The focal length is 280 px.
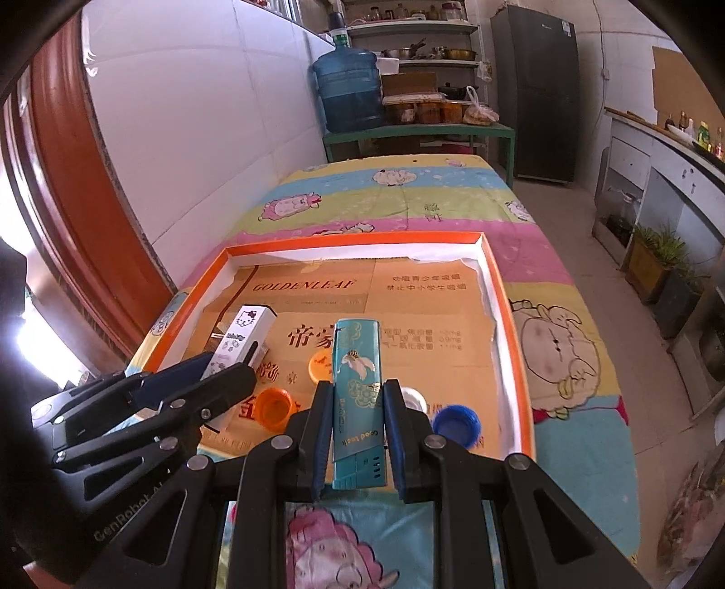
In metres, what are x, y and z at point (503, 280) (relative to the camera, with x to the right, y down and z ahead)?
(0.141, -0.035, 0.246)

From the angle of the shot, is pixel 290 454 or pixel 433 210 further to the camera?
pixel 433 210

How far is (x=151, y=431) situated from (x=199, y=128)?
492 millimetres

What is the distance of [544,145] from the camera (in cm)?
144.6

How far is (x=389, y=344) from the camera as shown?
209 millimetres

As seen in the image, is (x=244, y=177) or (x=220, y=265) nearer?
(x=220, y=265)

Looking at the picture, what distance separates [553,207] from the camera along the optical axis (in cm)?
137.2

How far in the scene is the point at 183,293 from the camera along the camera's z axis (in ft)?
1.045

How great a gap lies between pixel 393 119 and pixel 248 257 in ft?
3.395

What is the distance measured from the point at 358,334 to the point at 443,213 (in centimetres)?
29.1

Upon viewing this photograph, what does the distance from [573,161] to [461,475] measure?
2523 mm

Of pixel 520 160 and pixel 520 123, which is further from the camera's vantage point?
pixel 520 160

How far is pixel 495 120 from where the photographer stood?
84.6 cm

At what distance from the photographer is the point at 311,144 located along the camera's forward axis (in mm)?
858

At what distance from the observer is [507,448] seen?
0.461ft

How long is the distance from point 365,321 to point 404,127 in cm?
110.3

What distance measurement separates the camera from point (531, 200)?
57.10 inches

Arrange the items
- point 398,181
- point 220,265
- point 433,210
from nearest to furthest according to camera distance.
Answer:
point 220,265, point 433,210, point 398,181

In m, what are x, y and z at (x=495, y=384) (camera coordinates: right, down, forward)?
(0.094, 0.048, 0.173)

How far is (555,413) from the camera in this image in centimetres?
14.9

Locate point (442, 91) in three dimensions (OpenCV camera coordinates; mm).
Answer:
(623, -1712, 1533)

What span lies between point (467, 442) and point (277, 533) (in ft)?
0.424

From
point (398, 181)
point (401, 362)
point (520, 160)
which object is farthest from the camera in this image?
point (520, 160)
